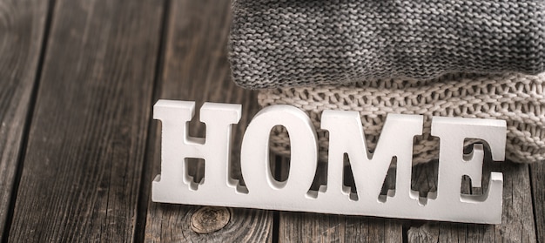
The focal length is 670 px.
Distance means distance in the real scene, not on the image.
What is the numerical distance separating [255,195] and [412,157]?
0.56 feet

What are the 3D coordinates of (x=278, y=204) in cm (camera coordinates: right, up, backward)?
(1, -9, -71)

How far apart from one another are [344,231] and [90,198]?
0.29 metres

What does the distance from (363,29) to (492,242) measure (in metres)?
0.26

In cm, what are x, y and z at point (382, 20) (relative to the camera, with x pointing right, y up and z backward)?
(11, 10, -64)

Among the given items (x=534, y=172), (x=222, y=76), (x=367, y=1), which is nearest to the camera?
(x=367, y=1)

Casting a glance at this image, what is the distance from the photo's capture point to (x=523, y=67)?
0.63 meters

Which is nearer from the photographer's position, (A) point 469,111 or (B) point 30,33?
(A) point 469,111

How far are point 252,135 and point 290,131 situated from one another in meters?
0.04

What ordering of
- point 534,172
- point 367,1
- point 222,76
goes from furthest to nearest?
point 222,76, point 534,172, point 367,1

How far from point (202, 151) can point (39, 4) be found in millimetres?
448

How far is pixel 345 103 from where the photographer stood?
72 centimetres

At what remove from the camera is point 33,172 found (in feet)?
2.58

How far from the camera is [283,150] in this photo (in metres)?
0.76

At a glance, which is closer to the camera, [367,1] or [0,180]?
[367,1]

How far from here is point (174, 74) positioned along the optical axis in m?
0.90

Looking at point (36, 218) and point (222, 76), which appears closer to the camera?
point (36, 218)

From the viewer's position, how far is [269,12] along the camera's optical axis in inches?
26.0

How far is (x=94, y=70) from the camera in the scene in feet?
2.98

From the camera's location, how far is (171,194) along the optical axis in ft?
2.37

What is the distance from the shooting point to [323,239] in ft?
2.32

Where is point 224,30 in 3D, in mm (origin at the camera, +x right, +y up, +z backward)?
(-70, 132, -961)

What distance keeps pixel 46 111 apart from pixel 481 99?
0.53 metres
